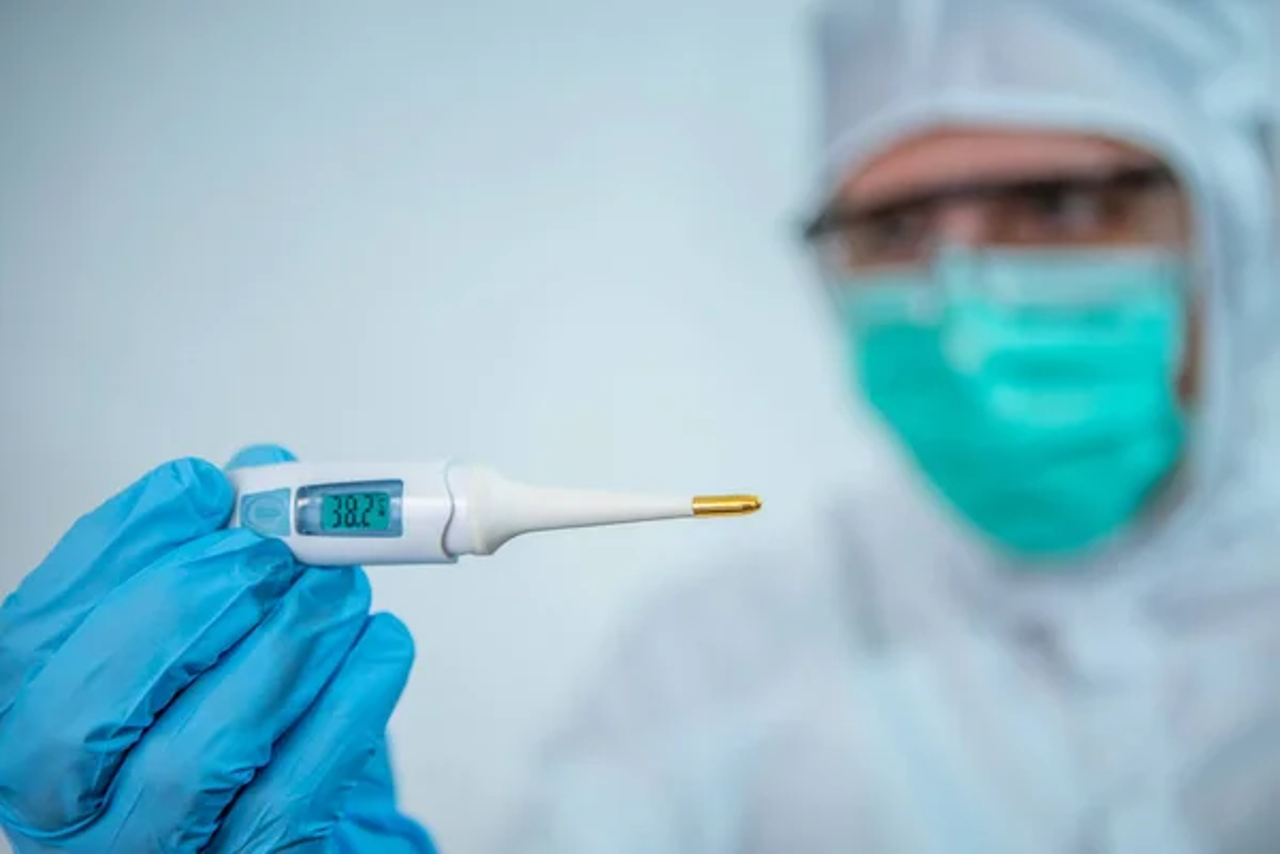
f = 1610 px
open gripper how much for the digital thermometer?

2.6 cm.

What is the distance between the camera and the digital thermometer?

43.0 cm.

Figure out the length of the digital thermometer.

14.0 cm.

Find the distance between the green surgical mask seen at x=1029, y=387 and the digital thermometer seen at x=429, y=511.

24.4 cm.

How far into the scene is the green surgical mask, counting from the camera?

57.3 cm.

